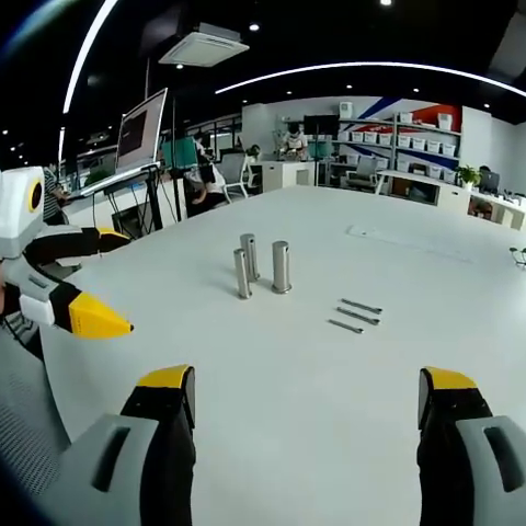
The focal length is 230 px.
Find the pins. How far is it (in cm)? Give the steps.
Location: (282, 267)
Edge pixels: (281, 241), (281, 293)
Size in the image = 293 − 241 = 52 px
Actual size ≈ 6.7 cm
Distance = focal length × actual size / size in the image = 230 × 6.7 / 52 = 29.6 cm
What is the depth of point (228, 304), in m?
0.275
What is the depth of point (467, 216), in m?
0.775
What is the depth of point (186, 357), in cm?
19.6
